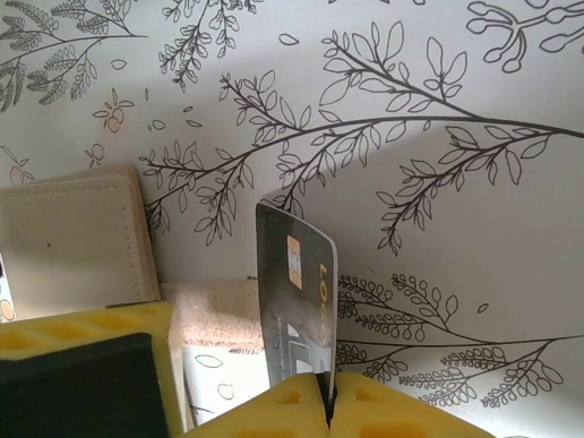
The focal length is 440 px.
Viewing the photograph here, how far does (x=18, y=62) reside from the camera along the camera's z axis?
16.6 cm

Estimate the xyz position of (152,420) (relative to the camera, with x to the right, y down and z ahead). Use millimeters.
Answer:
(-28, 41, 90)

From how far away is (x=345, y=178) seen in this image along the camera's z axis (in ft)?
0.353

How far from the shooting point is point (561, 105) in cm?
8.1

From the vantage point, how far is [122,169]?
0.474ft

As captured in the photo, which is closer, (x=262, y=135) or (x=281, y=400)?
(x=281, y=400)

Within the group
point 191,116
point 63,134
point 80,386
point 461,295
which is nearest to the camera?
point 80,386

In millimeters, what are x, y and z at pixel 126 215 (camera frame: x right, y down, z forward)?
(-50, -1, 138)

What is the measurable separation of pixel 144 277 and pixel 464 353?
9.6 cm

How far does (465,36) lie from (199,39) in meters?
0.070

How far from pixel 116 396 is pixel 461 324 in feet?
0.242

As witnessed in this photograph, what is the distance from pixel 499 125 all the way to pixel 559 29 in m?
0.020

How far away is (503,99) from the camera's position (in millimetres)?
86

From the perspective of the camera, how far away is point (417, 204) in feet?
0.326

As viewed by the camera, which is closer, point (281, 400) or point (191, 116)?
point (281, 400)

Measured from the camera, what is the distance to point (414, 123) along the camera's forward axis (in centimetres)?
9.6

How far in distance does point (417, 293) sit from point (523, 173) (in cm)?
3.6

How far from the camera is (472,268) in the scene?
0.313 feet

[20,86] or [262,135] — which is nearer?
[262,135]

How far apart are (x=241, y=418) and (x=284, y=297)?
1.80 inches

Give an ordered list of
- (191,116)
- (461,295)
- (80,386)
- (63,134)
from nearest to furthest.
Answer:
(80,386), (461,295), (191,116), (63,134)

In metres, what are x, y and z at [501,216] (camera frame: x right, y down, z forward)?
(0.044, 0.000, 0.090)

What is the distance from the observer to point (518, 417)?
9.6cm
